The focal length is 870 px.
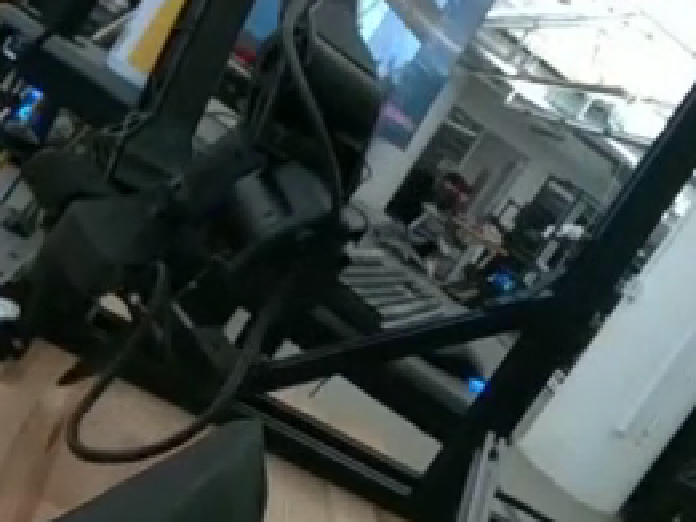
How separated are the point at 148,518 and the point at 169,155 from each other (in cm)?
59.8

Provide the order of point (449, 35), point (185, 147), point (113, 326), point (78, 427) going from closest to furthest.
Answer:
point (78, 427)
point (185, 147)
point (113, 326)
point (449, 35)

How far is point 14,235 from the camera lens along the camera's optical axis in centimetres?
76.2

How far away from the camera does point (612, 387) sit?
4177mm

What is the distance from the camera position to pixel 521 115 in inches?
189.02

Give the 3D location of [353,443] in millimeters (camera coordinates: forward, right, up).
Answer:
(786, 6, -167)

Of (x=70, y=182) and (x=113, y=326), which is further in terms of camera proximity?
(x=113, y=326)

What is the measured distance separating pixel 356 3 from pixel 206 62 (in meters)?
0.146

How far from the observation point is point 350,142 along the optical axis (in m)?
0.534

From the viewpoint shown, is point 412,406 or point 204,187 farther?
point 412,406

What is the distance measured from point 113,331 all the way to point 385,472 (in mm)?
264

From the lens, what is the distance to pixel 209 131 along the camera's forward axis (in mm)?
704

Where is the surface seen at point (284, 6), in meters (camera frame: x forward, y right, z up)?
(0.563, -0.038, 0.160)

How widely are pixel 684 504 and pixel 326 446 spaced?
0.351m

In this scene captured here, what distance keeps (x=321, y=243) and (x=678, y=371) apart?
3949 millimetres

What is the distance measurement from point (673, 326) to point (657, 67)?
1.563m

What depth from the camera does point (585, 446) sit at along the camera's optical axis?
4.214 metres

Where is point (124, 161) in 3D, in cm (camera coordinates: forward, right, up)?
(63.1, -15.4, 6.9)

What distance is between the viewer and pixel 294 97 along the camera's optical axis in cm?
51.2

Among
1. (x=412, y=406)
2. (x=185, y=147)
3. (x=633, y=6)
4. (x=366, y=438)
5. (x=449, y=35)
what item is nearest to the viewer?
(x=185, y=147)

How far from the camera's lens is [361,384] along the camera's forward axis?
3.204 ft

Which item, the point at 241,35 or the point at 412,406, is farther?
the point at 412,406

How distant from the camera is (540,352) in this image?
732mm
